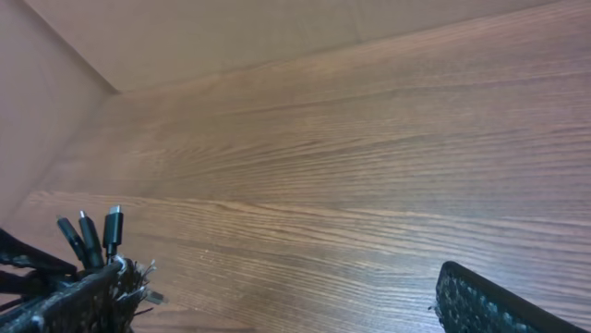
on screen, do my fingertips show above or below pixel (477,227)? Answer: Below
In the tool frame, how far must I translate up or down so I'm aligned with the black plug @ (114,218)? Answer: Down by 4.7 cm
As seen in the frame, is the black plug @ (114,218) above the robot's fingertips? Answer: Yes
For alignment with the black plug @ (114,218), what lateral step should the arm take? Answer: Left by 12.4 cm
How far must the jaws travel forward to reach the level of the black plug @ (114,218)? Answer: 9.8 cm
